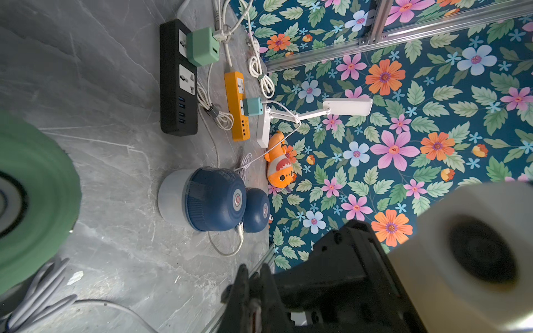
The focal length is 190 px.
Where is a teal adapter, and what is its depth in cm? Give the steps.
Position in the image: (202, 44)
Edge pixels: (187, 52), (218, 42)
Span in pixels = sqrt((218 - 187)^2 + (52 - 42)^2) = 33 px
True span ≈ 5.0 cm
Depth = focal length * true span / span in pixels = 190 * 5.0 / 33 = 28.8 cm
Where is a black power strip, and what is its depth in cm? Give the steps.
Position in the image: (178, 71)
Edge pixels: (160, 77), (197, 77)
Span in pixels = 197 - 160 = 37 px
True span ≈ 5.5 cm
Depth = focal length * true span / span in pixels = 190 * 5.5 / 37 = 28.2 cm
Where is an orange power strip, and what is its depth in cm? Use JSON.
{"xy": [234, 79], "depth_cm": 45.2}
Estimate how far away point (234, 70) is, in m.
0.482
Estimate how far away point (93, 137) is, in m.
0.201
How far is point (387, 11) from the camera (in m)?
0.530
